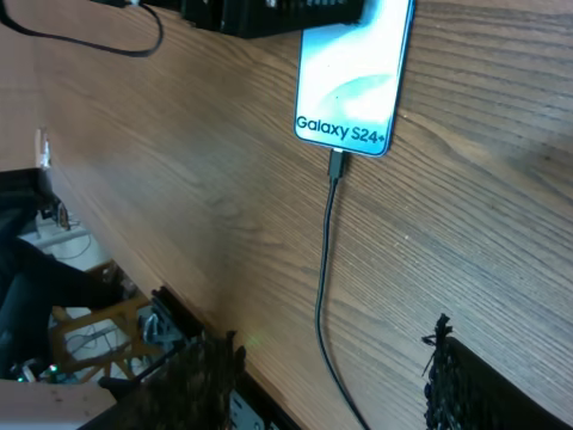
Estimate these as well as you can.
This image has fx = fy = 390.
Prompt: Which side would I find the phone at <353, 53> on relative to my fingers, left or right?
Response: Right

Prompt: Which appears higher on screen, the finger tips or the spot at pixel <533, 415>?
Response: The finger tips

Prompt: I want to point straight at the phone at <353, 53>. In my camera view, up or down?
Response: Up

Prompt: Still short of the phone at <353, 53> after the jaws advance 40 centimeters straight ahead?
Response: No

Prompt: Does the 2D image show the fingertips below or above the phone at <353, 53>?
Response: Below

